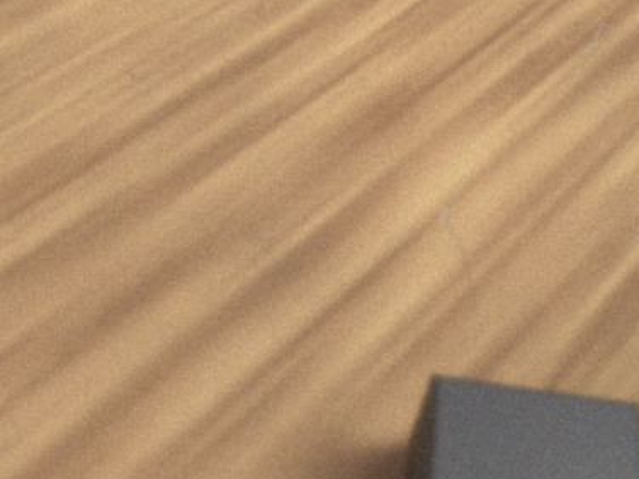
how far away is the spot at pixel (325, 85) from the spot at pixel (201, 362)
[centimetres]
About 5 centimeters.

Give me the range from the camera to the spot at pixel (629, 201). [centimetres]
About 13 centimeters.

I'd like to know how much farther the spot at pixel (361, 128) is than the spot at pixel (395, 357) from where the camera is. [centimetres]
About 2 centimeters.

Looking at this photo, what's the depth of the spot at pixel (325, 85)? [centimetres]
About 14 centimeters.

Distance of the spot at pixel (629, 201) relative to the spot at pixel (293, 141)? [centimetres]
About 6 centimeters.

